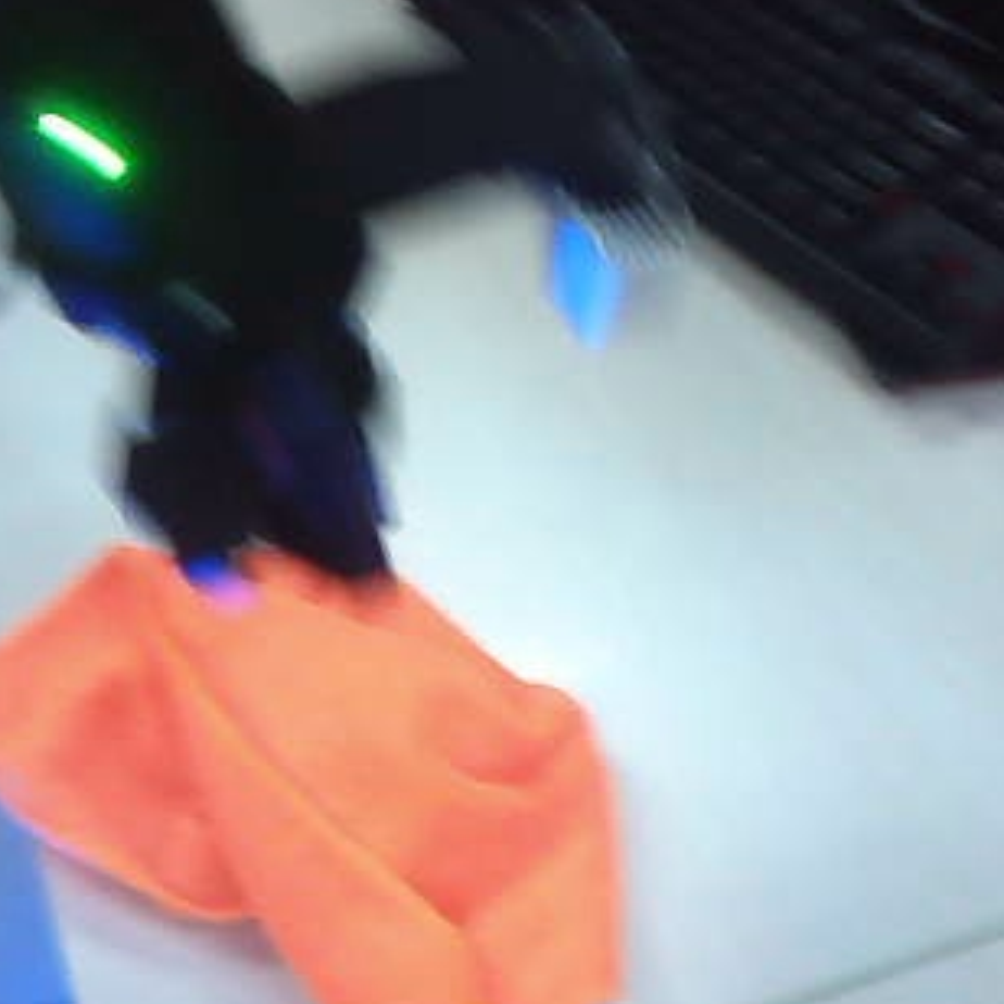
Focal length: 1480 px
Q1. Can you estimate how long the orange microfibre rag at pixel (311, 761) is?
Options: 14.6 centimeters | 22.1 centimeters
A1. 22.1 centimeters

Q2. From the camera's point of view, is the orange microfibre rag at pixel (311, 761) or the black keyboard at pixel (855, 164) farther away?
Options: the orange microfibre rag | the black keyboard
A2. the black keyboard

